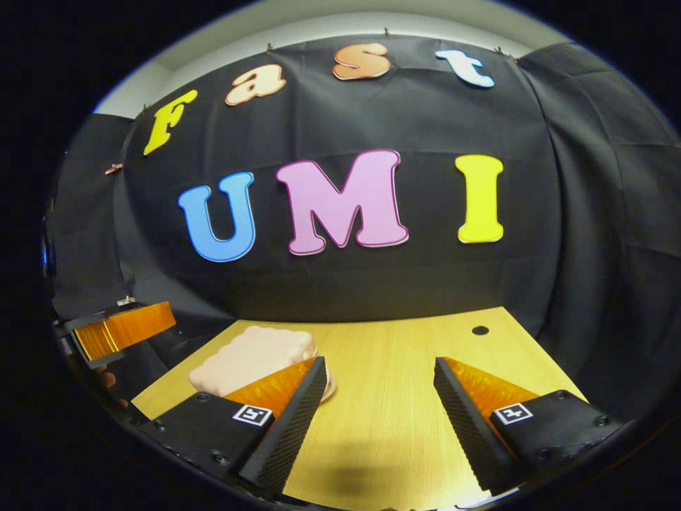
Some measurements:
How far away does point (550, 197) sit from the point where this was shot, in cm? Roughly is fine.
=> Approximately 51 centimetres
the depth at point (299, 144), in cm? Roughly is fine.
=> Approximately 58 centimetres
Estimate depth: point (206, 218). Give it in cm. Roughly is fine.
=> Approximately 66 centimetres
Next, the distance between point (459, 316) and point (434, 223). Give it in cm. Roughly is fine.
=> Approximately 39 centimetres
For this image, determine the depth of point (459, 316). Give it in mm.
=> Approximately 687 millimetres
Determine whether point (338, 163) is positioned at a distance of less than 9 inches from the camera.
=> No
